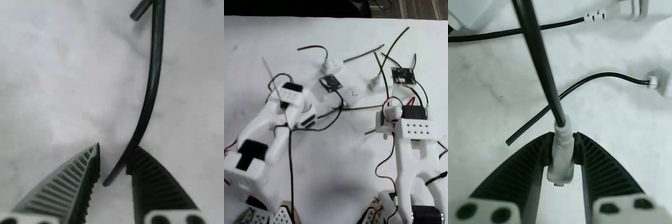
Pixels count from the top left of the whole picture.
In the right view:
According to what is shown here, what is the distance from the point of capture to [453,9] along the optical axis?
0.494 feet

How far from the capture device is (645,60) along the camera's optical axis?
16.4 cm

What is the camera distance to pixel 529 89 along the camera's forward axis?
177 mm

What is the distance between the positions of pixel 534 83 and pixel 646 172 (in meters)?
0.125

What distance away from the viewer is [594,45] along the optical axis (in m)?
0.164

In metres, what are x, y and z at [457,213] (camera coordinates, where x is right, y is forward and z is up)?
(-0.033, 0.071, -0.033)

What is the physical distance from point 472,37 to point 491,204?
5.37 inches

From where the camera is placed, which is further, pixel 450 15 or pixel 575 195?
pixel 575 195

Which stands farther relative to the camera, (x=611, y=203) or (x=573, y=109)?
(x=573, y=109)

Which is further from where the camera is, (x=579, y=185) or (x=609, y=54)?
(x=579, y=185)

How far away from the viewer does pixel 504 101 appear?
0.595 ft

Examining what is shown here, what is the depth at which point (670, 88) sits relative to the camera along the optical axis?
0.139 metres

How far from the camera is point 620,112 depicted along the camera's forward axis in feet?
0.574

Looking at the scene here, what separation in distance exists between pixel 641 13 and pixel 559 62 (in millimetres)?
67

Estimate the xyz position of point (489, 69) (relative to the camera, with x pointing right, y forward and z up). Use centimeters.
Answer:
(-5.8, 17.6, 3.5)

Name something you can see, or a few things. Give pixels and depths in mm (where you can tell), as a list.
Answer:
- small white moulded plug (561,156): 119 mm
- ribbed collar (596,16): 147 mm
- thin black wire (597,75)

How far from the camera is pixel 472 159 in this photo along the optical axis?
19.6cm

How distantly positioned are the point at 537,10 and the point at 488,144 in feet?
0.391
